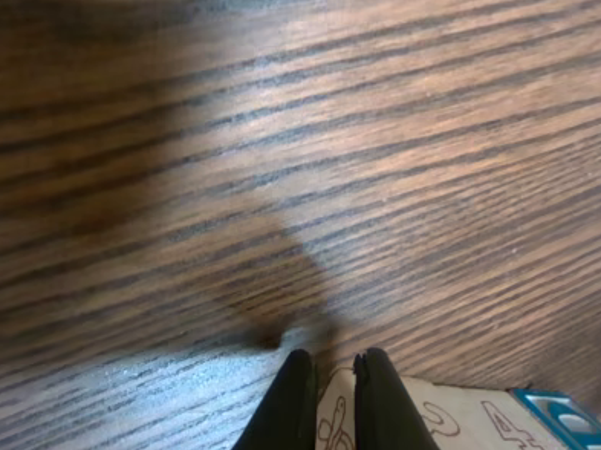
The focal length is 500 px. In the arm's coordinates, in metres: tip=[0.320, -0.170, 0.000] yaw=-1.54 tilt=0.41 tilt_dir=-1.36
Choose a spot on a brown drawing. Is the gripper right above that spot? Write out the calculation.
Brown drawing: at (508, 430)
Spot straight below the gripper: (304, 341)
Gap right in the picture ≈ 0.047 m
Gap up in the picture ≈ -0.029 m
Picture right, in the arm's axes = (cos(yaw), sin(yaw)) = (cos(-1.54), sin(-1.54)) = (0.031, -1.000)
Picture up, in the arm's axes = (-sin(yaw), cos(yaw)) = (1.000, 0.031)
Move = gap right × picture right + gap up × picture up = 0.047 × (0.031, -1.000) + (-0.029) × (1.000, 0.031) = (-0.028, -0.048) m
New position = tip + move = (0.320, -0.170) + (-0.028, -0.048) = (0.292, -0.218) m
Length of the move = √((-0.028)² + (-0.048)²) = 0.056 m
Lined up (within 0.02 m)? 0.056 ≥ 0.02, so no
